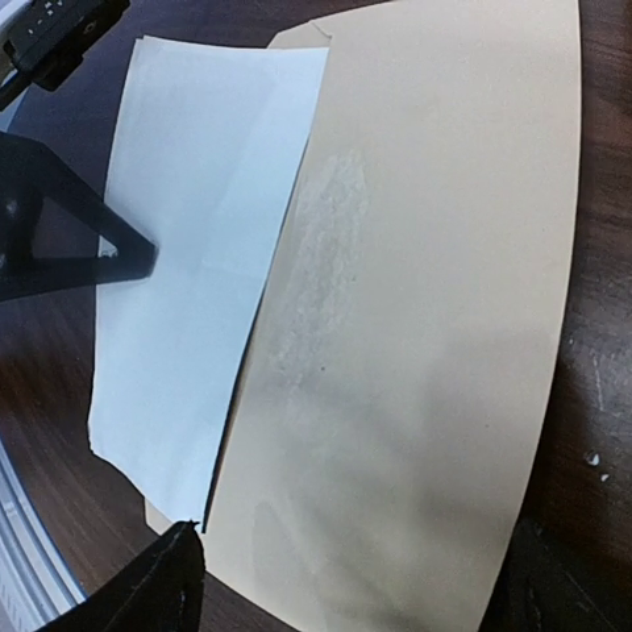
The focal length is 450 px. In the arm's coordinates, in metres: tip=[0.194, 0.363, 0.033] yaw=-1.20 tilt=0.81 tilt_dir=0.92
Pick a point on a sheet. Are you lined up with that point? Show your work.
Sheet: at (215, 121)
Where the gripper would land if it went straight down: (393, 532)
Gap right in the image ~ -0.064 m
Gap up in the image ~ 0.147 m
Image right, in the arm's axes = (cos(yaw), sin(yaw)) = (cos(-1.20), sin(-1.20)) = (0.362, -0.932)
Image up, in the arm's axes = (-sin(yaw), cos(yaw)) = (0.932, 0.362)
Move = gap right * image right + gap up * image up = -0.064 * (0.362, -0.932) + 0.147 * (0.932, 0.362) = (0.114, 0.113) m
Target = tip + move = (0.194, 0.363) + (0.114, 0.113) = (0.308, 0.476) m
Distance to move = sqrt(0.114**2 + 0.113**2) = 0.161 m
Lined up (within 0.02 m)? 0.161 >= 0.02, so no
